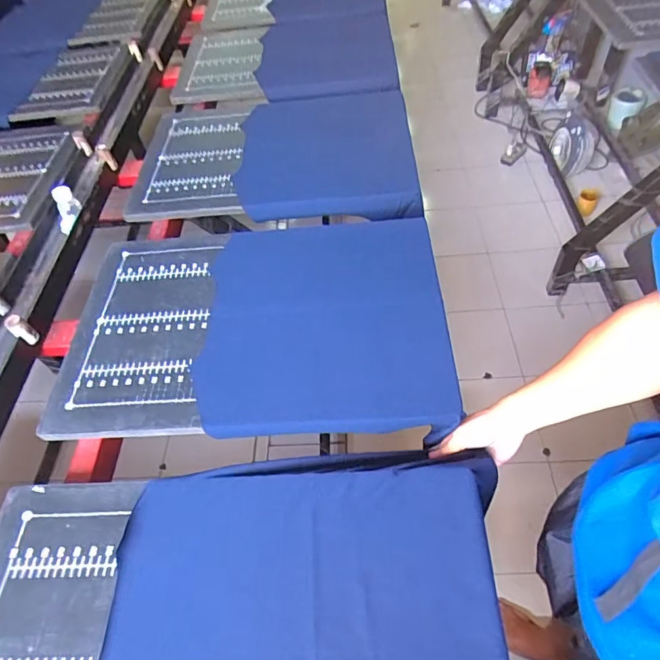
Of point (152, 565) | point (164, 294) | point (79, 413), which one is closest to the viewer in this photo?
point (152, 565)

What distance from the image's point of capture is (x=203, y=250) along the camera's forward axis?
88.5 cm

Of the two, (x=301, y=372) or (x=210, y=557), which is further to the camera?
(x=301, y=372)

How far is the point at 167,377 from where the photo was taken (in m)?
0.71

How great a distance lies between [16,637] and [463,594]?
1.623 feet

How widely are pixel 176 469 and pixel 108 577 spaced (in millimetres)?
472

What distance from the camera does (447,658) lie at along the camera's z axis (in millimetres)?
464

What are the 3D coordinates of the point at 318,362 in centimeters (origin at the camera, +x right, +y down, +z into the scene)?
(-1.7, 5.1, 71.8)

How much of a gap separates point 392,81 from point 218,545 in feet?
3.74

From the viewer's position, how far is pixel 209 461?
102.9 cm

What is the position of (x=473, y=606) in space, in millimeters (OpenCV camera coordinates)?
(152, 294, 491)

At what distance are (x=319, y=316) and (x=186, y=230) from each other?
667 mm

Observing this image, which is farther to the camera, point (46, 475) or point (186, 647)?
point (46, 475)

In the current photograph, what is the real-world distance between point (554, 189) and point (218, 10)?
5.395ft

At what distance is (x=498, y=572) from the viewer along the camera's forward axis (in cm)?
130.6

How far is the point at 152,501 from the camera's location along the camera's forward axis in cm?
58.6

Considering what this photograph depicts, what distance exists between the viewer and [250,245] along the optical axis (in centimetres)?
85.1

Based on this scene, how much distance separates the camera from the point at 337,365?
716mm

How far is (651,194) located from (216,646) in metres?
1.70

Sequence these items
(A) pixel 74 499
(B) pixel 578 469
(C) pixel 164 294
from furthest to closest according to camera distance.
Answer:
(B) pixel 578 469 > (C) pixel 164 294 > (A) pixel 74 499

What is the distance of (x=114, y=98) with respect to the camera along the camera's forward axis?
1386 millimetres

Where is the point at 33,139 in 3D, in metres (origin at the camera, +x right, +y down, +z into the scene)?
(-0.794, -0.510, 1.264)

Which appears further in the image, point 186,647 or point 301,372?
point 301,372
